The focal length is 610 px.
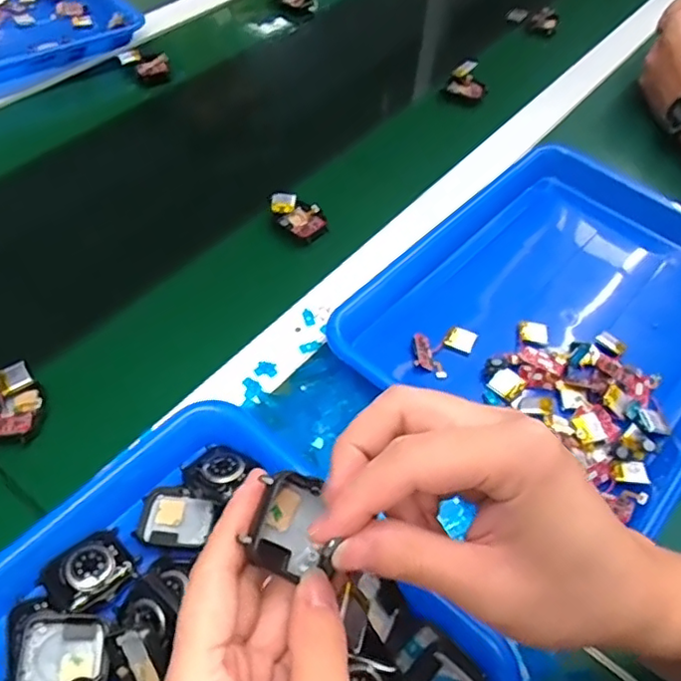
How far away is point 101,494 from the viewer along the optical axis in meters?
0.370

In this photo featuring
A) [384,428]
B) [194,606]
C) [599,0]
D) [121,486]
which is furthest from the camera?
[599,0]

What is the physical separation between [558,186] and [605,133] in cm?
13.8

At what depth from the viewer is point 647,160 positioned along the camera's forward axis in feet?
2.134

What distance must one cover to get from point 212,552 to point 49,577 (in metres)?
0.167

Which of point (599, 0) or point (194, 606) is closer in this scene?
point (194, 606)

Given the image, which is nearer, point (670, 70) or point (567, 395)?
point (567, 395)

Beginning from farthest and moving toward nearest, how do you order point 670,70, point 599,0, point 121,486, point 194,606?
point 599,0 → point 670,70 → point 121,486 → point 194,606

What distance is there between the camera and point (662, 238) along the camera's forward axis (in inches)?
21.41

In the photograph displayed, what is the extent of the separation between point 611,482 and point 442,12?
110.1cm

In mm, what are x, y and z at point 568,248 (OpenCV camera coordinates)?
(306, -123, 818)

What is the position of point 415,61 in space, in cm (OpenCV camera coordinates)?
(16.1, -59.9, 131.1)

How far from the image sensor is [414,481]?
20.8 centimetres

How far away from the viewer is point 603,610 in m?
0.211

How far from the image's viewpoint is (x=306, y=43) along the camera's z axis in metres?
1.635

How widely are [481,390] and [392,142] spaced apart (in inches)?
10.71

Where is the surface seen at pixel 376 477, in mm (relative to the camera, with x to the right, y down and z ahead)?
(12, 47, 210)

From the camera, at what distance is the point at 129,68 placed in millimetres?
663

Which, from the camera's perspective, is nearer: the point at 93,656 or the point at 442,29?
the point at 93,656

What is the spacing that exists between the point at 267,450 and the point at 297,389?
66 mm

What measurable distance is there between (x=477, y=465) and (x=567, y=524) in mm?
36

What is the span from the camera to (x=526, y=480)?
20.3cm

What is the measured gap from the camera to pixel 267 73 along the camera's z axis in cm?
136.2
